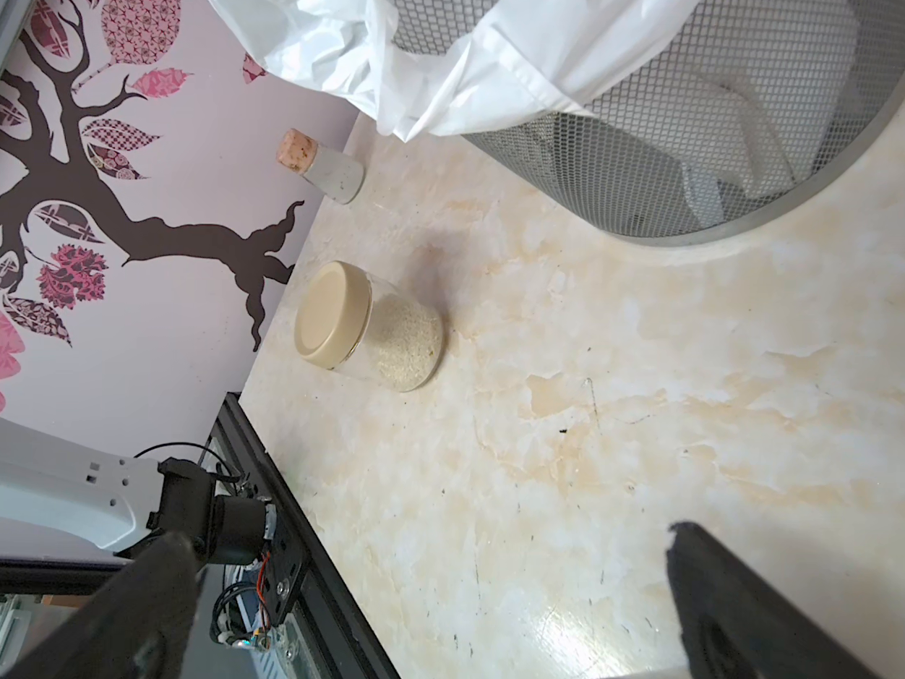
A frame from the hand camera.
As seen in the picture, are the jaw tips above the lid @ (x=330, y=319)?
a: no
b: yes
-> a: no
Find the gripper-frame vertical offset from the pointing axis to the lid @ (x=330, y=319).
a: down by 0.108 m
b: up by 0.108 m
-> a: down by 0.108 m
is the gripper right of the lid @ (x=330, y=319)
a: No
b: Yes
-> b: Yes
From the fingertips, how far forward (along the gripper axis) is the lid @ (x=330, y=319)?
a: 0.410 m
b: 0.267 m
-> b: 0.267 m
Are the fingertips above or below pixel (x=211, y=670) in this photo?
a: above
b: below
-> a: above
